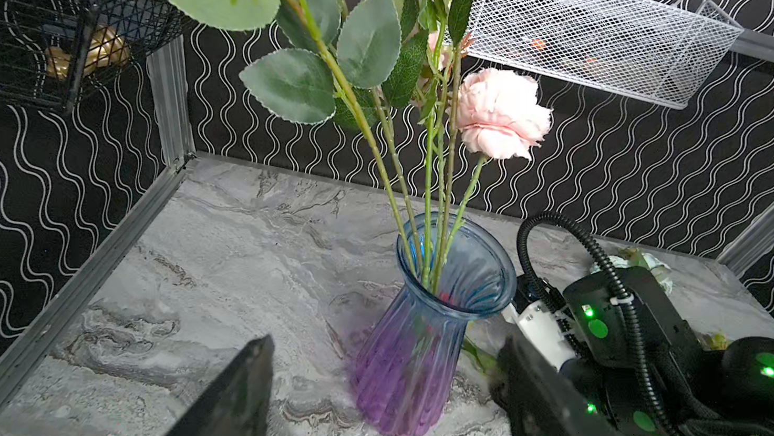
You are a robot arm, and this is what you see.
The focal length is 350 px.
Q1. Relative to the photo, should the purple vase at pixel (406,359) be pushed down or up so it arrives at the pink flower at pixel (505,122)?
A1. Up

Q2. Which horizontal direction in the frame should the gripper slide to line up with the purple vase at pixel (406,359)?
A2. Right

Q3. Would advancing the gripper 0.1 m along its pointing direction carry the fingertips beyond the point level with the purple vase at pixel (406,359)?
A3. No

